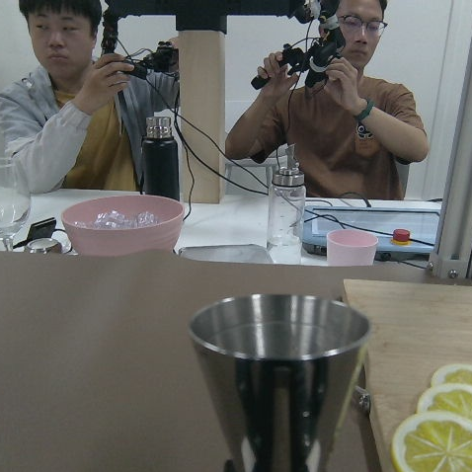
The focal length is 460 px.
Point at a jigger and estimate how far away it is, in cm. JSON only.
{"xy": [292, 370], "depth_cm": 14.7}
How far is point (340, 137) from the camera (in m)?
1.406
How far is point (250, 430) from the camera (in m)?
0.157
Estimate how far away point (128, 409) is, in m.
0.312
